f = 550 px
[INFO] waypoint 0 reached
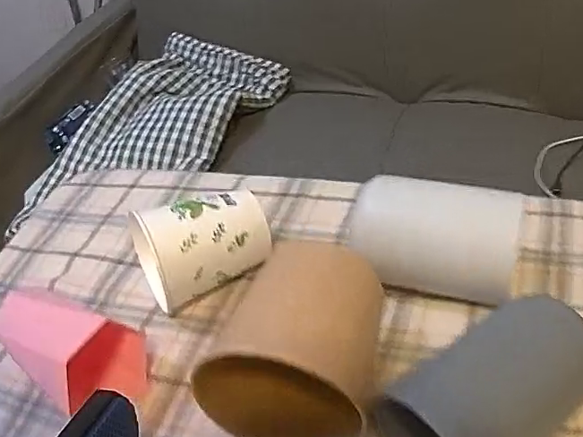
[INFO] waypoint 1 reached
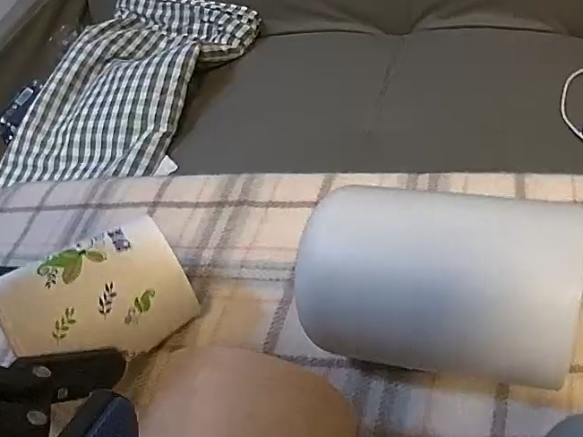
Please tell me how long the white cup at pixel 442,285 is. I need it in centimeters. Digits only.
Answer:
9.9
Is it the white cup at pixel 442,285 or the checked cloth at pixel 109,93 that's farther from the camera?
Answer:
checked cloth
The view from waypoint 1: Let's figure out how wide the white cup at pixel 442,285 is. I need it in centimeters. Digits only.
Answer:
6.6
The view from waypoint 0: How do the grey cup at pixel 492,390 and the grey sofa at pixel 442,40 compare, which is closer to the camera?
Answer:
grey cup
